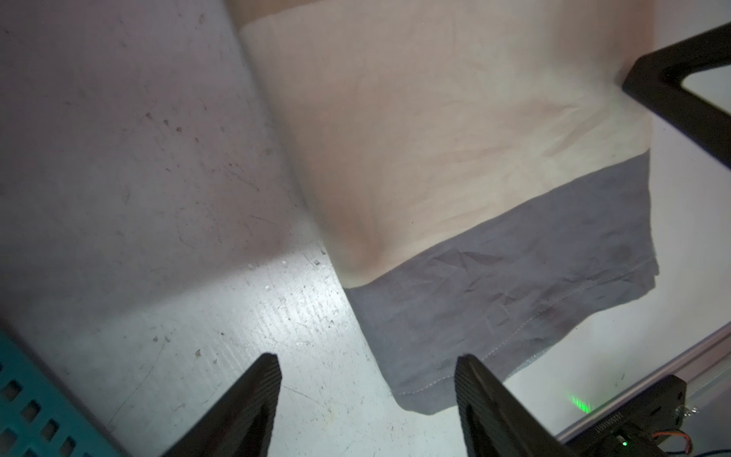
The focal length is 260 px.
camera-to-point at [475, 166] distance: 5.0 in
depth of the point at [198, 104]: 4.3 in
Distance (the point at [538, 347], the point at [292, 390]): 6.7 in
